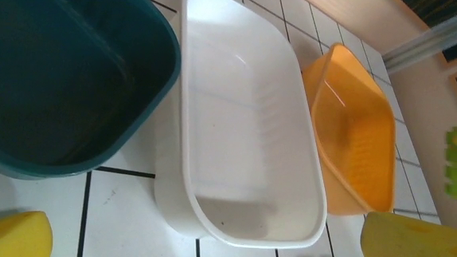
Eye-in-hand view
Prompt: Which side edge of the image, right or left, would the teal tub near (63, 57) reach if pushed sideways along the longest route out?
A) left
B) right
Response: B

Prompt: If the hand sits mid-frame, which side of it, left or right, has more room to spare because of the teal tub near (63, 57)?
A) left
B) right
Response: B

